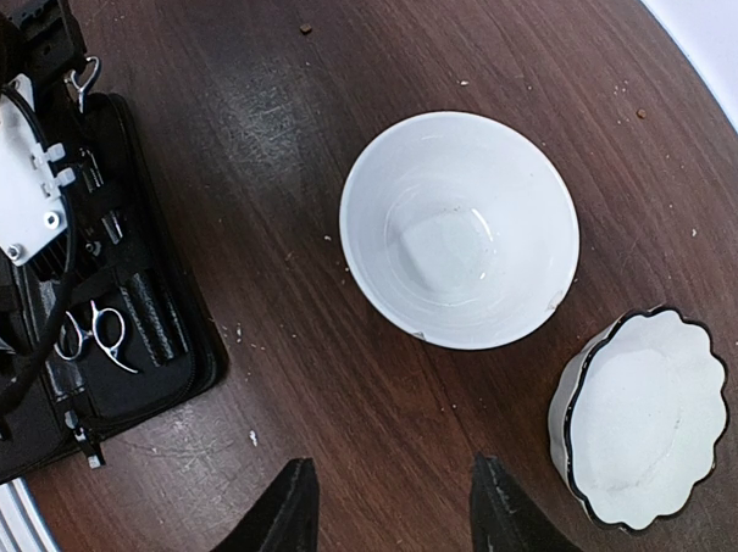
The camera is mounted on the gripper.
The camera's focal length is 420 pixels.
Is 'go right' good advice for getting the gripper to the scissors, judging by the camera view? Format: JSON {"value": "no"}
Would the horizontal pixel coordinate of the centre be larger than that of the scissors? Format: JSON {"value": "yes"}
